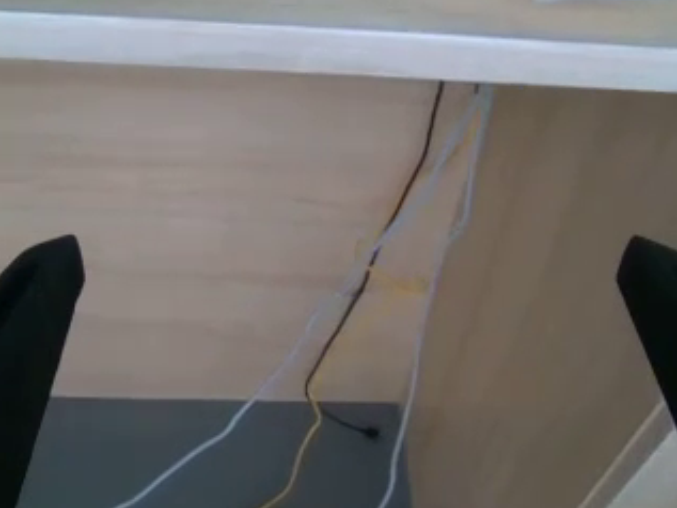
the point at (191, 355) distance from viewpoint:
112 cm
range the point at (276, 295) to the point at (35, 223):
34 cm
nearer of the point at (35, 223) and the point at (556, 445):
the point at (556, 445)
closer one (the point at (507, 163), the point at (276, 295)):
the point at (507, 163)
